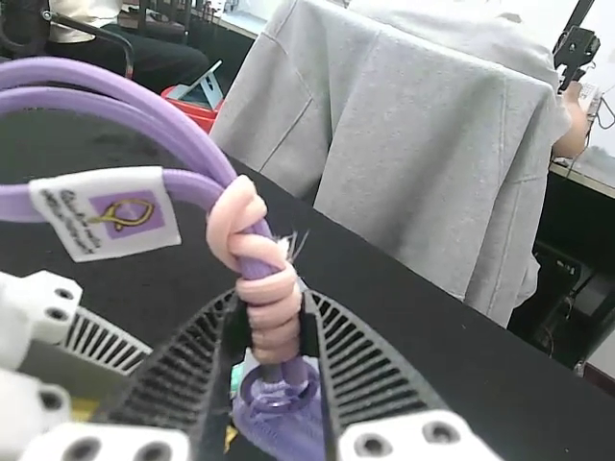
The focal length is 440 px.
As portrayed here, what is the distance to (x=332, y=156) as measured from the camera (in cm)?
71.9

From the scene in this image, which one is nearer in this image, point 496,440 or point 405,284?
point 496,440

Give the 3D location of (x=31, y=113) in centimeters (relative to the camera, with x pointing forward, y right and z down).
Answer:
(53.5, -33.1, -13.8)

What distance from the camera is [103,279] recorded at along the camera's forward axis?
342 millimetres

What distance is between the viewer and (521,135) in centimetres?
59.9

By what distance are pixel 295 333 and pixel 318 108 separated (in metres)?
0.662

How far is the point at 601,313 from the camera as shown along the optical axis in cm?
142.5

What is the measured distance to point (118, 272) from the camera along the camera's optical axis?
0.352 m

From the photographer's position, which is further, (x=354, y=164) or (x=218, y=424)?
(x=354, y=164)

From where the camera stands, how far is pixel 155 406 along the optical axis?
0.079 meters

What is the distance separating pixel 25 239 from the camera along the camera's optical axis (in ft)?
1.160

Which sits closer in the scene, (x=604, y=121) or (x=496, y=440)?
(x=496, y=440)

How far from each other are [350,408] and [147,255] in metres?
0.325

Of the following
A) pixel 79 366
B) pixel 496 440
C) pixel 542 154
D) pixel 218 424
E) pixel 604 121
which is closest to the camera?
pixel 218 424

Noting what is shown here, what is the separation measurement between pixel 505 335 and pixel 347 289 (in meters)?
0.158

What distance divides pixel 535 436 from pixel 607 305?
1.351m

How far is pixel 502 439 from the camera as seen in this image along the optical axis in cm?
31.6

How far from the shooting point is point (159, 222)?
0.392 feet

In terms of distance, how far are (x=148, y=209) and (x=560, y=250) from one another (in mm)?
1614

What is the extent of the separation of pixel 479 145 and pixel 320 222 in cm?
28.1

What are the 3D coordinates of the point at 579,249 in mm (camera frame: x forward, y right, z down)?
(1416, 899, 74)

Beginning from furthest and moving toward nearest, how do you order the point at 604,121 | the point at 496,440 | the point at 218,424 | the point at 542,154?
the point at 604,121, the point at 542,154, the point at 496,440, the point at 218,424

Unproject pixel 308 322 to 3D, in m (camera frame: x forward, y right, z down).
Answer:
(0.117, 0.002, 0.026)
